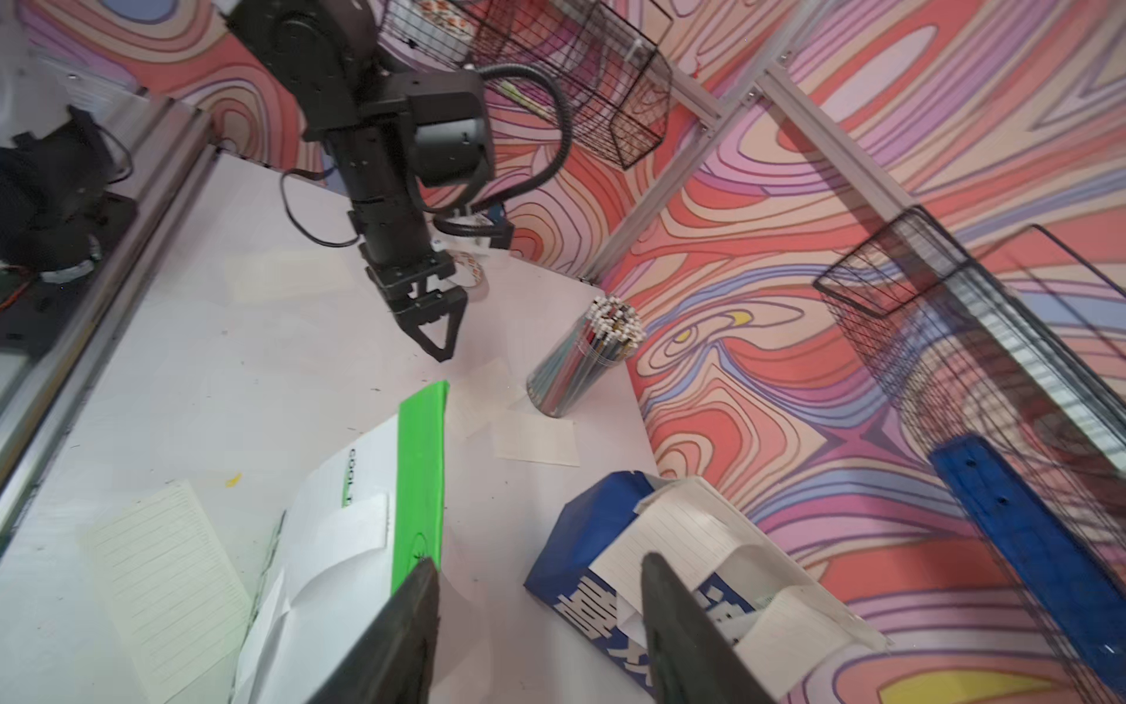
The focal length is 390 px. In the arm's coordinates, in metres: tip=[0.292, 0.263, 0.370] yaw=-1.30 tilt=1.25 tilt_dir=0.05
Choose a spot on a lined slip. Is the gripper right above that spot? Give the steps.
Lined slip: pixel (166, 580)
Going straight down, the gripper lands at: (300, 675)
Offset right in the picture ≈ -0.117 m
Offset up in the picture ≈ 0.050 m
Picture right, in the arm's axes = (cos(yaw), sin(yaw)) = (cos(-1.30), sin(-1.30)) = (0.267, -0.964)
Picture up, in the arm's axes = (-sin(yaw), cos(yaw)) = (0.964, 0.267)
Move = offset right · picture right + offset up · picture up = -0.117 · (0.267, -0.964) + 0.050 · (0.964, 0.267) = (0.017, 0.126) m
New position = tip + move = (0.292, 0.263) + (0.017, 0.126) = (0.309, 0.389) m
Length of the move = √(0.017² + 0.126²) = 0.127 m
Lined up (within 0.02 m)? 0.127 ≥ 0.02, so no
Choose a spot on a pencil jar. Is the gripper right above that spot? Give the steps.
Pencil jar: pixel (604, 335)
Going straight down, the gripper lands at: (300, 675)
Offset right in the picture ≈ 0.200 m
Offset up in the picture ≈ 0.318 m
Picture right, in the arm's axes = (cos(yaw), sin(yaw)) = (cos(-1.30), sin(-1.30)) = (0.267, -0.964)
Picture up, in the arm's axes = (-sin(yaw), cos(yaw)) = (0.964, 0.267)
Move = offset right · picture right + offset up · picture up = 0.200 · (0.267, -0.964) + 0.318 · (0.964, 0.267) = (0.360, -0.108) m
New position = tip + move = (0.292, 0.263) + (0.360, -0.108) = (0.652, 0.155) m
Length of the move = √(0.360² + (-0.108)²) = 0.376 m
Lined up (within 0.02 m)? 0.376 ≥ 0.02, so no
